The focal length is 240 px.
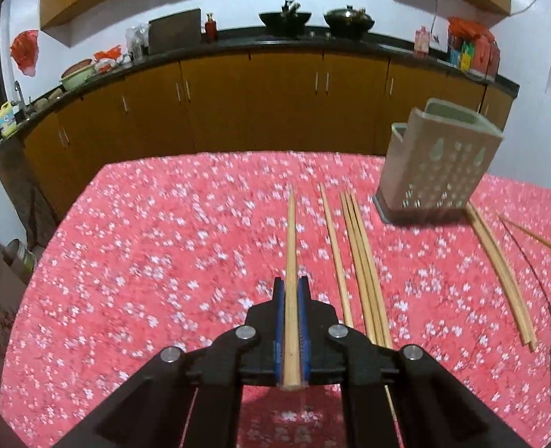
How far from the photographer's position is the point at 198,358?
0.07m

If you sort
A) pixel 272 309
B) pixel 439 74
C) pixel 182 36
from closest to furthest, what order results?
pixel 272 309 → pixel 439 74 → pixel 182 36

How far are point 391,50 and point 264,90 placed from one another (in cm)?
77.7

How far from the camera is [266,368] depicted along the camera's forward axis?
64 mm

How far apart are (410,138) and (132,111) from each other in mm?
1521

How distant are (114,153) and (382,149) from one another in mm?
1816

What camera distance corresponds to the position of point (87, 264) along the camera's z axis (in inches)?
9.17

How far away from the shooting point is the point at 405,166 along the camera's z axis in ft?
0.70

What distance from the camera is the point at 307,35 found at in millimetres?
1116

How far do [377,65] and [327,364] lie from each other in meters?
1.41

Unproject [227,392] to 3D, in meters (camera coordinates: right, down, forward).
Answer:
(-0.013, 0.044, 0.052)

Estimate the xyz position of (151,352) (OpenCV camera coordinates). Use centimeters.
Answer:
(-11.1, 11.1, 17.1)

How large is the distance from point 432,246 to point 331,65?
3.866ft

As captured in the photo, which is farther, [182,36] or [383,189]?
[182,36]

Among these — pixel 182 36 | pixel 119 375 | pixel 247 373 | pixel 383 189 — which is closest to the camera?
pixel 247 373

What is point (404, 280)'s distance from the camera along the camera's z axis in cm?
21.5

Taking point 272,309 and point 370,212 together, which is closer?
point 272,309

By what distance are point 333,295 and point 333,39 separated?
1.42 m

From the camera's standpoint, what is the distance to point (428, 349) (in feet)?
0.53

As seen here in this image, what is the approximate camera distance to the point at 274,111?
1.25m

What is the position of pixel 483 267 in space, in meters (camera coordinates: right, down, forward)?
(0.253, 0.054, 0.213)

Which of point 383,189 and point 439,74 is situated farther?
point 439,74

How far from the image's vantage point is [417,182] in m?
0.23
